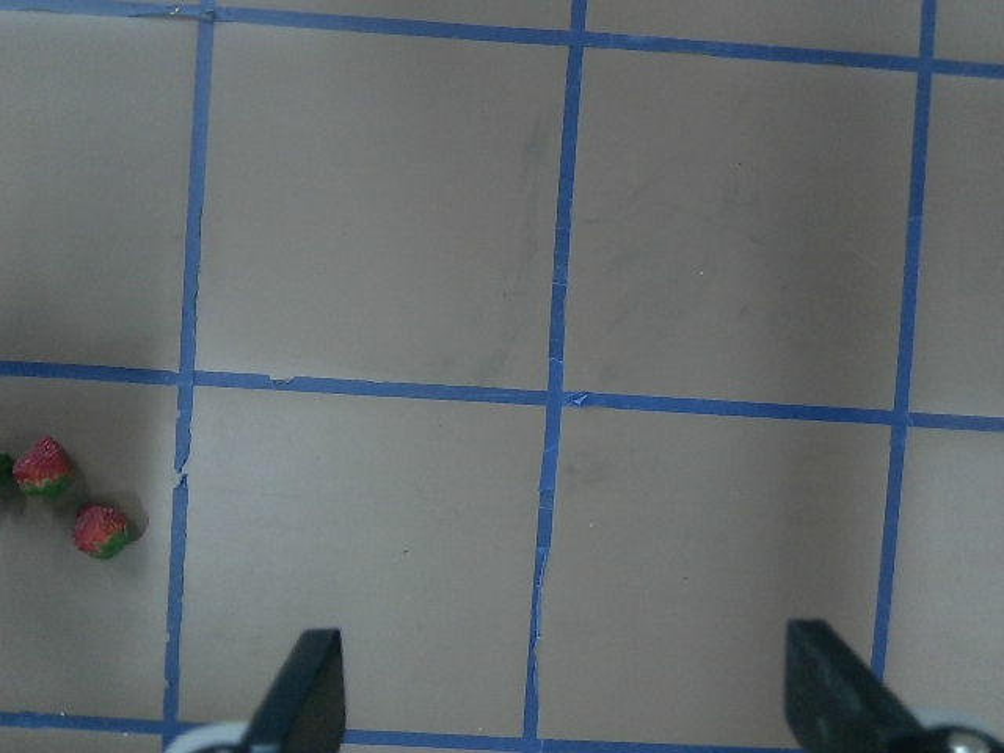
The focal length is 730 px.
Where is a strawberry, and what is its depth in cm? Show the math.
Pixel: (43, 466)
Opposite edges: (27, 453), (61, 490)
Apparent size = √((61 − 27)² + (490 − 453)²) = 50 px
Real size ≈ 3.1 cm
Depth = focal length × real size / apparent size = 730 × 3.1 / 50 = 45.3 cm
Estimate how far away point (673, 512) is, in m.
0.492
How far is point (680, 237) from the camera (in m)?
0.483
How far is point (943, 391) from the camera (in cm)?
49.2
